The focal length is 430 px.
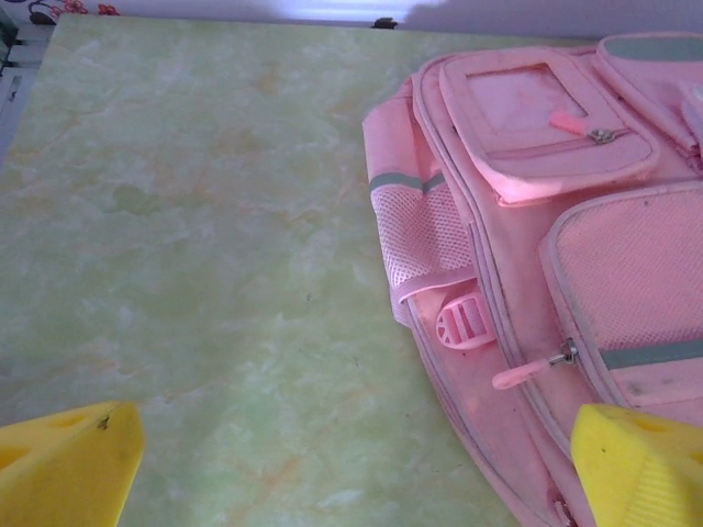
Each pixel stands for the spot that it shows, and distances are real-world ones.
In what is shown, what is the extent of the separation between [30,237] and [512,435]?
1.252ft

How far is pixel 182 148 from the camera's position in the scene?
0.380 m

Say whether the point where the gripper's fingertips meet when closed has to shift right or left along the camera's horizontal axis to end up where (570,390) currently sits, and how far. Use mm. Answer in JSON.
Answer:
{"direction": "right", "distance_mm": 112}

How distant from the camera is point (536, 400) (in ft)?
0.736

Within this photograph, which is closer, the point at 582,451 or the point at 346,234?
the point at 582,451

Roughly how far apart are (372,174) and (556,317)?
16.6 centimetres

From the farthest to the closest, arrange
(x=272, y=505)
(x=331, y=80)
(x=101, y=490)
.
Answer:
(x=331, y=80)
(x=272, y=505)
(x=101, y=490)

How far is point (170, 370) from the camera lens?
30.9cm

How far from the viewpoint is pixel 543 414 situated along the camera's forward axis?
221mm

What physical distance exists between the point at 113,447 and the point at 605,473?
0.097 m

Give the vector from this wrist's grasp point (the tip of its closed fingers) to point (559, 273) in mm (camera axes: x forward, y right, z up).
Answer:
(131, 109, 24)

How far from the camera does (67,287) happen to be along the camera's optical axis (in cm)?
32.8

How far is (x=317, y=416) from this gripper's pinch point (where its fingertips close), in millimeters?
222

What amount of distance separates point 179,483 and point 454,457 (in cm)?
18.5

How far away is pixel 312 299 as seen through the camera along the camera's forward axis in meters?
0.333

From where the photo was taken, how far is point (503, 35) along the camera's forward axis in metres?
0.463

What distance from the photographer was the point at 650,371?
0.205 metres

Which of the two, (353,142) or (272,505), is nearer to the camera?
(272,505)

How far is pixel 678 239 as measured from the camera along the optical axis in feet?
0.789

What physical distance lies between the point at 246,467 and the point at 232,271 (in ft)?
0.465

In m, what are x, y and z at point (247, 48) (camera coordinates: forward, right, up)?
(0.427, -0.104, 0.214)

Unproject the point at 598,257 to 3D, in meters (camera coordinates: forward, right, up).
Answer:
(0.233, 0.134, 0.003)

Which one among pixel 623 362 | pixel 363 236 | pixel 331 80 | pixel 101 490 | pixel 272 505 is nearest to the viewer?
pixel 101 490

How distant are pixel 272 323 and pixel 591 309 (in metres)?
0.212

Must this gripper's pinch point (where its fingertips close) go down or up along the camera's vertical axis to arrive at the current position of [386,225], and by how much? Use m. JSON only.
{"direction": "up", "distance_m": 0.057}

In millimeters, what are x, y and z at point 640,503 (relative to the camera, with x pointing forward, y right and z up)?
(73, 50, -41)

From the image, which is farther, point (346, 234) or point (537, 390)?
point (346, 234)
